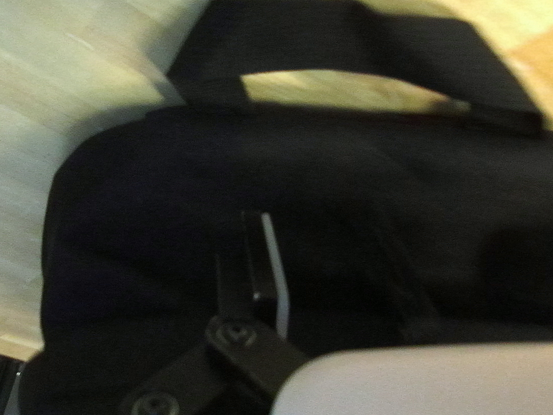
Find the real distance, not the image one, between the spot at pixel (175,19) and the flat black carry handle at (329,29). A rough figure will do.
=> 50 millimeters
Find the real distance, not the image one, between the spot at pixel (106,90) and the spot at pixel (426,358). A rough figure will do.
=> 165 millimeters
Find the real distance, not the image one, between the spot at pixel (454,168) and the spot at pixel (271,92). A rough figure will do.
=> 70 millimeters
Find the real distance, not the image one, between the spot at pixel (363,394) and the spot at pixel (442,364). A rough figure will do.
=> 14 millimeters
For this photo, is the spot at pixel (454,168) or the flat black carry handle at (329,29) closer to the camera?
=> the flat black carry handle at (329,29)
